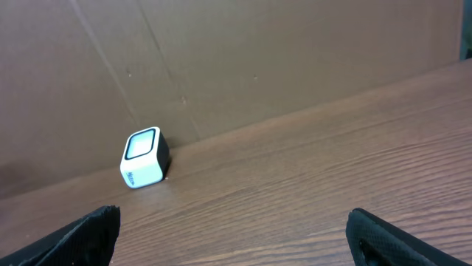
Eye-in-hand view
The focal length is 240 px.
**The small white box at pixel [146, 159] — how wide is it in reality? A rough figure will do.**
0.11 metres

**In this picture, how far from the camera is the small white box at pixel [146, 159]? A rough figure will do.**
0.51 metres

